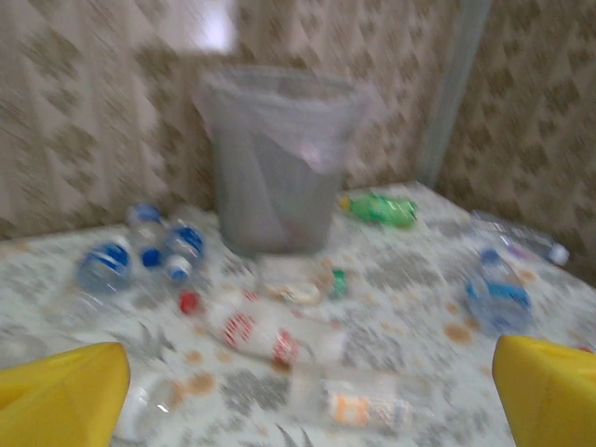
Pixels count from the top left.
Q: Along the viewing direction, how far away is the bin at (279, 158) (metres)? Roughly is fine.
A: Somewhere near 0.52 m.
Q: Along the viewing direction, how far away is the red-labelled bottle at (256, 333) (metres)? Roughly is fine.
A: Somewhere near 0.45 m.
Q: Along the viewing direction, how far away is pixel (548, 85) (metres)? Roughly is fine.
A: Somewhere near 0.74 m.
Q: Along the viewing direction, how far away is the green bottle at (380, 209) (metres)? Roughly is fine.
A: Somewhere near 0.76 m.
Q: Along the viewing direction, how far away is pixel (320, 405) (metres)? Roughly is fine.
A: Somewhere near 0.37 m.
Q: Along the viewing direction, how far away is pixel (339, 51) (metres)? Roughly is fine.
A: Somewhere near 0.74 m.
